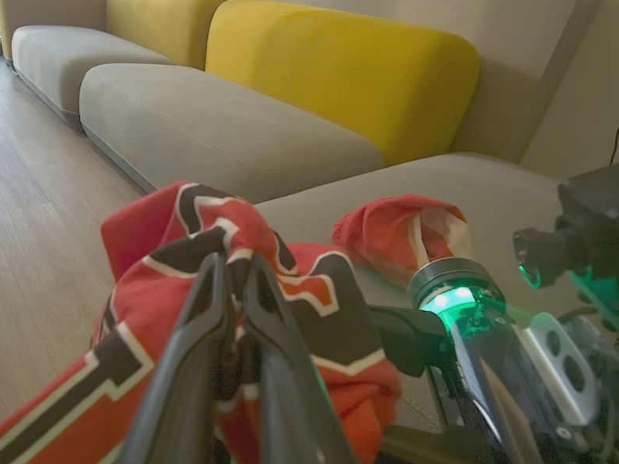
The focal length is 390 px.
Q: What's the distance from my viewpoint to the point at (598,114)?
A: Looking through the camera, the point at (598,114) is about 128.5 cm away.
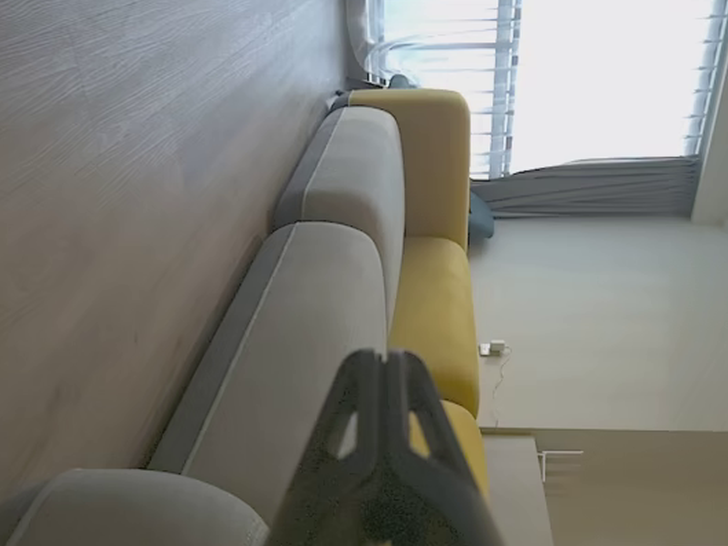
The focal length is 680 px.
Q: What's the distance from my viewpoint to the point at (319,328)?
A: Looking through the camera, the point at (319,328) is about 138.6 cm away.
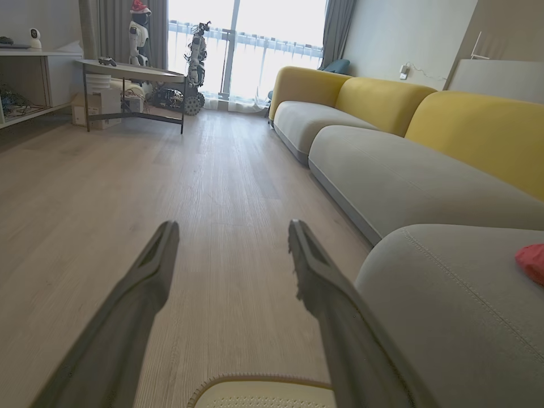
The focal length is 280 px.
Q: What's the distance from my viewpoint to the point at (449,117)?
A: Looking through the camera, the point at (449,117) is about 157.6 cm away.
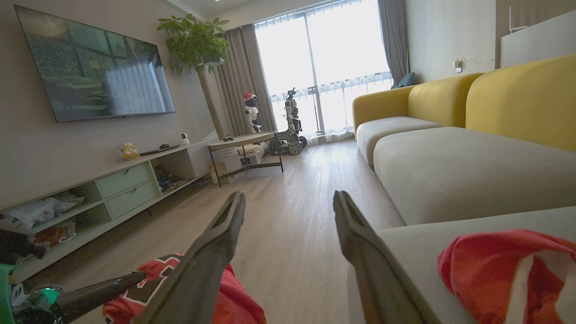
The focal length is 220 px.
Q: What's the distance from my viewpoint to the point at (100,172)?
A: Looking through the camera, the point at (100,172) is about 141.8 cm away.
